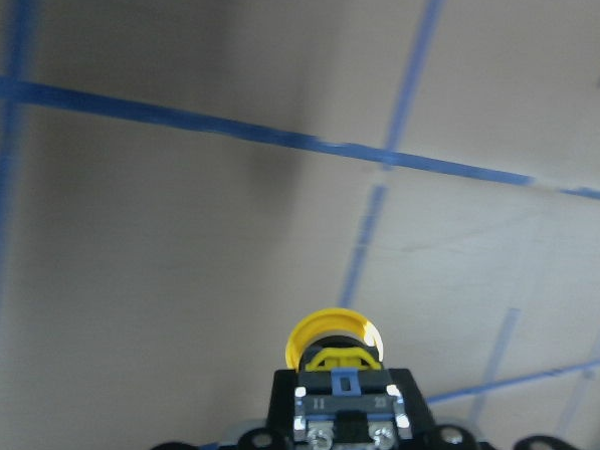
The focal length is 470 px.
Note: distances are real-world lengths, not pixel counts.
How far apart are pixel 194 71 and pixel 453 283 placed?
1.039 ft

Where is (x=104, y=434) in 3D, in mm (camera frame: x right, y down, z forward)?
(-131, 140, 311)

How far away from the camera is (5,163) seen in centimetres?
23.1

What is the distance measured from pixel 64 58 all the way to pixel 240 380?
25.1cm

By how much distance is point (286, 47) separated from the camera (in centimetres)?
29.2

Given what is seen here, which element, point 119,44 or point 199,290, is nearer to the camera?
point 119,44

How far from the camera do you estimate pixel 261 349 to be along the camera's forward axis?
14.31 inches

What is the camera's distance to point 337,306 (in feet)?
1.304

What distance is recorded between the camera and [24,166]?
0.775 ft

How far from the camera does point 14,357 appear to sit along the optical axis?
26.3 cm

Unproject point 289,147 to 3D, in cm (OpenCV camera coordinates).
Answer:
(-0.7, -5.3, 31.7)

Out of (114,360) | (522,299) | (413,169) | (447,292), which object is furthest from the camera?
(522,299)

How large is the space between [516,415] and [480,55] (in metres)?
0.444

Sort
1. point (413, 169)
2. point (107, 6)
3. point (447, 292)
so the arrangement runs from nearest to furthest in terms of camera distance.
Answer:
point (107, 6), point (413, 169), point (447, 292)

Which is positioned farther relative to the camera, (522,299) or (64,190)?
(522,299)

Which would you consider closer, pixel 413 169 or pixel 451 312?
pixel 413 169

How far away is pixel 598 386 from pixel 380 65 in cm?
58.0

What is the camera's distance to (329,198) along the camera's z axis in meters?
0.351

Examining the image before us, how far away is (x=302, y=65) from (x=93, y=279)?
0.184 m

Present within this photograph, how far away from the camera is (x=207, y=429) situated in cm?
36.0

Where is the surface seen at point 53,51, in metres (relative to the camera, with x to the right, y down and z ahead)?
(-0.119, -0.084, 0.227)

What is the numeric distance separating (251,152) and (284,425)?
0.209 metres

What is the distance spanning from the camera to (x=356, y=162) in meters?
0.353
